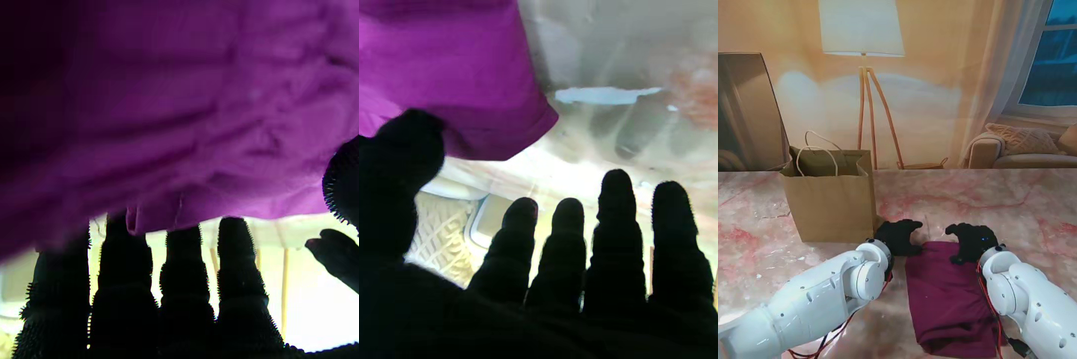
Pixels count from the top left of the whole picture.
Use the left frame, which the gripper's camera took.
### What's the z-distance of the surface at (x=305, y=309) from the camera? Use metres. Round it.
0.55 m

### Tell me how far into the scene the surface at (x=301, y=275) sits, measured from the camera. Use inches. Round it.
22 in

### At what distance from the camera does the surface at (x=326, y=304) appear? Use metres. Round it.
0.56 m

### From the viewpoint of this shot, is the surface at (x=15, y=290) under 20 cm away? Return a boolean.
False

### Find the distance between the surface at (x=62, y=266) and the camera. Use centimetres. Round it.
9 cm

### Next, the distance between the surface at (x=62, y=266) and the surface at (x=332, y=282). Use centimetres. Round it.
64 cm

